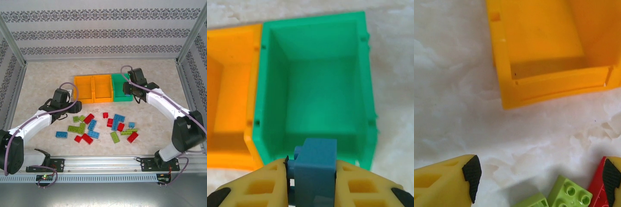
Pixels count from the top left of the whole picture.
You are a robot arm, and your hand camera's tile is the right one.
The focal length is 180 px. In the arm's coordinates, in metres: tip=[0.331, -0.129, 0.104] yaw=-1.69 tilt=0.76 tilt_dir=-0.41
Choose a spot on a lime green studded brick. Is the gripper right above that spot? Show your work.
Lime green studded brick: at (570, 193)
Spot straight below the gripper: (516, 156)
Error right in the image ≈ 0.047 m
Error up in the image ≈ -0.032 m
Image right, in the arm's axes = (cos(yaw), sin(yaw)) = (cos(-1.69), sin(-1.69)) = (-0.119, -0.993)
Image up, in the arm's axes = (-sin(yaw), cos(yaw)) = (0.993, -0.119)
Move = error right × image right + error up × image up = 0.047 × (-0.119, -0.993) + (-0.032) × (0.993, -0.119) = (-0.037, -0.043) m
Goal = tip + move = (0.331, -0.129) + (-0.037, -0.043) = (0.294, -0.172) m
Length of the move = √((-0.037)² + (-0.043)²) = 0.057 m
Lined up (within 0.02 m)? 0.057 ≥ 0.02, so no
